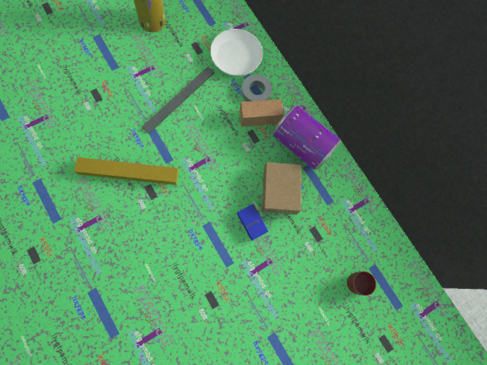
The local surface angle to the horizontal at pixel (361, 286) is 0°.
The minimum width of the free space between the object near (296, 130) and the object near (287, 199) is 0.011 meters.
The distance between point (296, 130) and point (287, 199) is 0.125 meters.
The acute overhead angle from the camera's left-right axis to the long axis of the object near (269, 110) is 7°.
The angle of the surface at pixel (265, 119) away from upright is 1°.
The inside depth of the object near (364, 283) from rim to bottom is 0.028 meters.
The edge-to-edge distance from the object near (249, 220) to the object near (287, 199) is 0.010 meters.
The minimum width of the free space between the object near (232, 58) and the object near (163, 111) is 0.011 meters.
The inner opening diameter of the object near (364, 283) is 0.039 meters.
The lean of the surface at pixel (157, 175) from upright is 90°.
